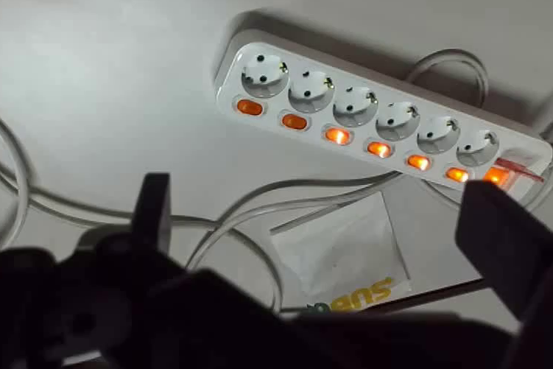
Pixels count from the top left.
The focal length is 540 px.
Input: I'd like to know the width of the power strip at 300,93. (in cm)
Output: I'd say 7.8 centimeters.
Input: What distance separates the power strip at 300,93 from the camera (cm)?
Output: Close to 47.0 centimeters.
